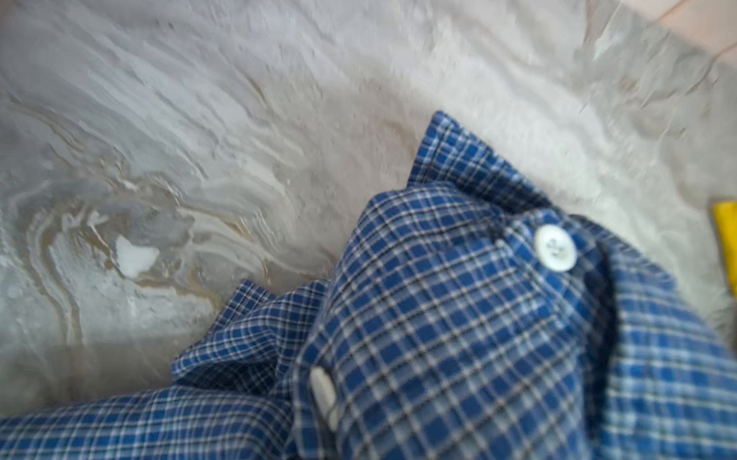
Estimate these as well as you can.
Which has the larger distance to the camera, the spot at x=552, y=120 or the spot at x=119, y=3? spot at x=552, y=120
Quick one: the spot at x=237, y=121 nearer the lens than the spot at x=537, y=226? no
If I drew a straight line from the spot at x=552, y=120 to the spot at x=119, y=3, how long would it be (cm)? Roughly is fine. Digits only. 29
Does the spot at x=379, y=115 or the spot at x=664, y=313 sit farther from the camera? spot at x=379, y=115
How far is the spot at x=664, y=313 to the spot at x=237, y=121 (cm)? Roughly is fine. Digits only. 19
